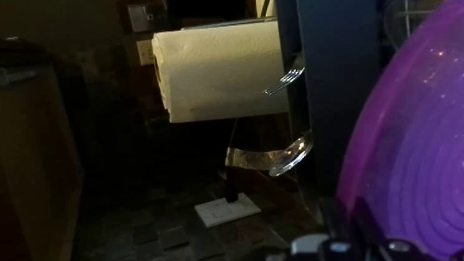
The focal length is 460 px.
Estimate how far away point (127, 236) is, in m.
0.926
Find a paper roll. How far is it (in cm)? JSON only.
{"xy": [217, 62], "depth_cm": 65.6}
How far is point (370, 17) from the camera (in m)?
0.513
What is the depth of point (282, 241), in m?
0.798
